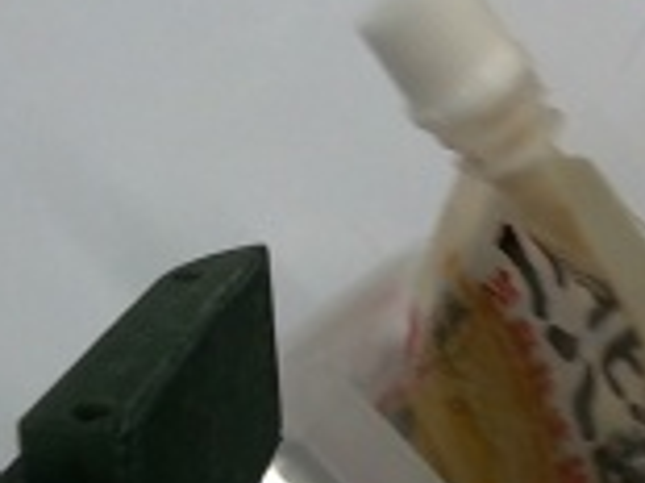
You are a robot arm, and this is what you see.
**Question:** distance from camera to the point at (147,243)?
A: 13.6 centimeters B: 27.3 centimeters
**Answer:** B

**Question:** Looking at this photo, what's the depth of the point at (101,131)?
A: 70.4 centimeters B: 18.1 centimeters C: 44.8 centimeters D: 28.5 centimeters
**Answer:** D

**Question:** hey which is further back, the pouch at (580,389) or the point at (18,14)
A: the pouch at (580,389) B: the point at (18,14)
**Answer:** B

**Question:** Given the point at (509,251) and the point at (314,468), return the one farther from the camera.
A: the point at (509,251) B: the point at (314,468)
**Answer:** B

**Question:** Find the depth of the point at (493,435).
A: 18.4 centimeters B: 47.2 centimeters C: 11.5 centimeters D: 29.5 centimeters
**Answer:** A

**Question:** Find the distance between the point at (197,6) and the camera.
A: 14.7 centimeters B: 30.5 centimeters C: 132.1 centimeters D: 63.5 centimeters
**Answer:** B

